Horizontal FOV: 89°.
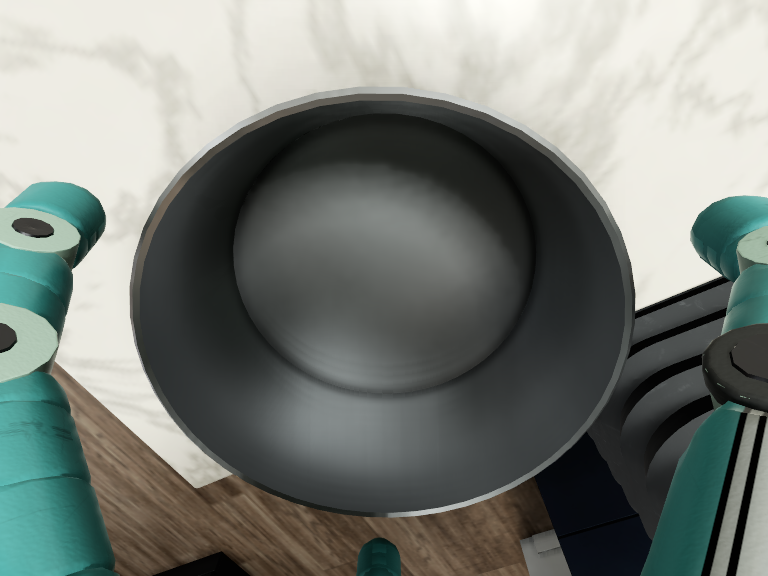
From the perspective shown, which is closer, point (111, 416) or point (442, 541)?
point (111, 416)

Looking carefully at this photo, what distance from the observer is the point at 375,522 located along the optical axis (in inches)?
66.99

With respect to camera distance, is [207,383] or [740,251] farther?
[207,383]

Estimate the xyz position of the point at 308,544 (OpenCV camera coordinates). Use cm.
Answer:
(-34.5, 117.2, 177.8)

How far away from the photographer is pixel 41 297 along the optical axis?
0.07m

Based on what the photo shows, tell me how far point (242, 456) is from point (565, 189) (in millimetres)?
153

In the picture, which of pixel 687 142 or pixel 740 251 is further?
pixel 687 142

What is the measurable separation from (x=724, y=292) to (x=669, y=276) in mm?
328

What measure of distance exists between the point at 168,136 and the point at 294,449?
0.479ft

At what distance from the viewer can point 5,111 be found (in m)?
0.16

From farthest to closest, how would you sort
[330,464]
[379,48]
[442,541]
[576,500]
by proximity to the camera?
[442,541], [576,500], [330,464], [379,48]

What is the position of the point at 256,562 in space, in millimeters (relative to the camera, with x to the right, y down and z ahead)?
(-605, 1302, 1846)

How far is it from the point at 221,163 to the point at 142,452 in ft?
5.98

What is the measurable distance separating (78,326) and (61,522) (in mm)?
203

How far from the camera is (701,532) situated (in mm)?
46

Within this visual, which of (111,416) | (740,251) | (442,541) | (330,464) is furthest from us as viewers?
(442,541)

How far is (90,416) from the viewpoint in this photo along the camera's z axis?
57.41 inches

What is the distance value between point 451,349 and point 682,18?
0.16m

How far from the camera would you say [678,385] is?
363 millimetres

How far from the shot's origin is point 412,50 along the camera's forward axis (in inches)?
5.89

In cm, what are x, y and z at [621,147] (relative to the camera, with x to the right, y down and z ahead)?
(10.0, -5.9, 16.4)

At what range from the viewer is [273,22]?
14.6 centimetres

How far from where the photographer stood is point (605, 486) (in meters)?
1.14
